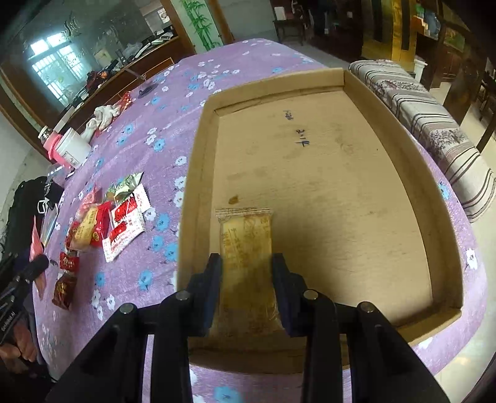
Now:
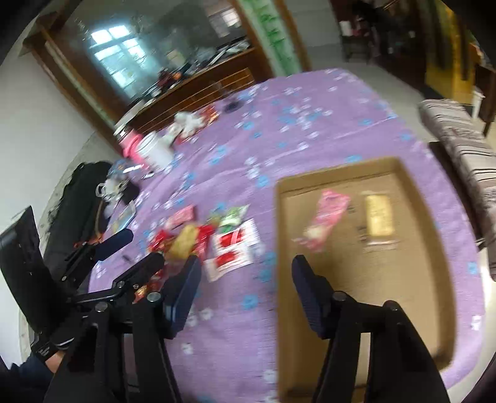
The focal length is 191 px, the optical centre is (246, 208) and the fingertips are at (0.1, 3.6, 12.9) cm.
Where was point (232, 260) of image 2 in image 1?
[122, 232]
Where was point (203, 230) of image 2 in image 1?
[100, 209]
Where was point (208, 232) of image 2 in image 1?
[105, 210]
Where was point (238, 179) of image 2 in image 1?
[138, 149]
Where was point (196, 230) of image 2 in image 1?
[96, 211]
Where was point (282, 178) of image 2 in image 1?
[179, 136]
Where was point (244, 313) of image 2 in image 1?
[143, 295]
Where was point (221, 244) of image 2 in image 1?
[116, 218]
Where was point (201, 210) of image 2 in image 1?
[104, 190]
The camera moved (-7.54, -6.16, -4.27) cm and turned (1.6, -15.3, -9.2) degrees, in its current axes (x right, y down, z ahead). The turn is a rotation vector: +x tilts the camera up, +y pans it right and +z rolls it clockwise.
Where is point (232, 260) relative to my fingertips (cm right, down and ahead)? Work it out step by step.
Same point in image 1: (122, 232)
Lens distortion: too large to triangulate
Depth by eye ≈ 27.4 cm
Right of the camera ≈ -2.1 cm
Down from the camera ≈ 7.7 cm
Offset = (right, down, depth) - fingertips = (-2.1, 7.7, 27.4) - (0.1, 3.6, 12.9) = (-2.2, 4.1, 14.5) cm
Would closing now pinch that exact spot? no
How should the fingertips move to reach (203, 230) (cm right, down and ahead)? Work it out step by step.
Same point in image 1: (100, 209)
Lens distortion: too large to triangulate
Depth by eye ≈ 32.4 cm
Right of the camera ≈ -7.5 cm
Down from the camera ≈ 3.8 cm
Offset = (right, down, depth) - fingertips = (-7.5, 3.8, 32.4) - (0.1, 3.6, 12.9) = (-7.6, 0.2, 19.5) cm
Would closing now pinch that exact spot? no
